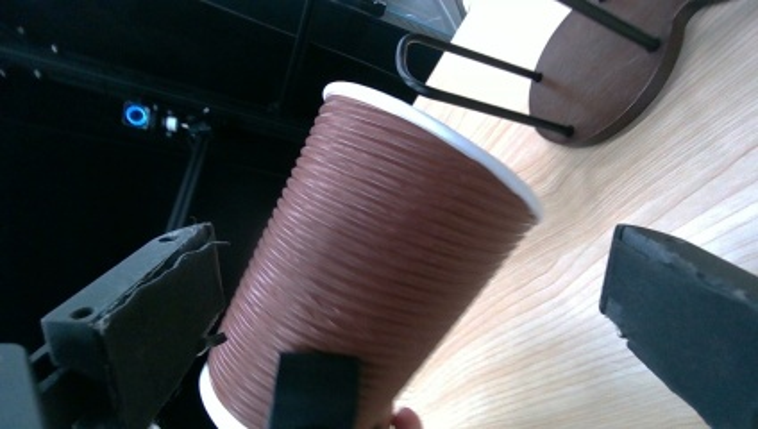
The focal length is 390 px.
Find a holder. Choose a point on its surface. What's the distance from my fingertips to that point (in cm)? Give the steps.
Where the fingertips would meet: pixel (408, 236), depth ≈ 11.2 cm
Holder: pixel (597, 77), depth ≈ 24.7 cm
Forward = object depth − fingertip depth = 24.7 − 11.2 = 13.5 cm
Right of the fingertips ≈ 13.2 cm
Down from the fingertips ≈ -9.4 cm
Distance = √(forward² + right² + down²) = √(13.5² + 13.2² + (-9.4)²) = 21.1 cm
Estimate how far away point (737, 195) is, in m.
0.174
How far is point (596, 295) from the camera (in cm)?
23.0
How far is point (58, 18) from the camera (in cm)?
113.2
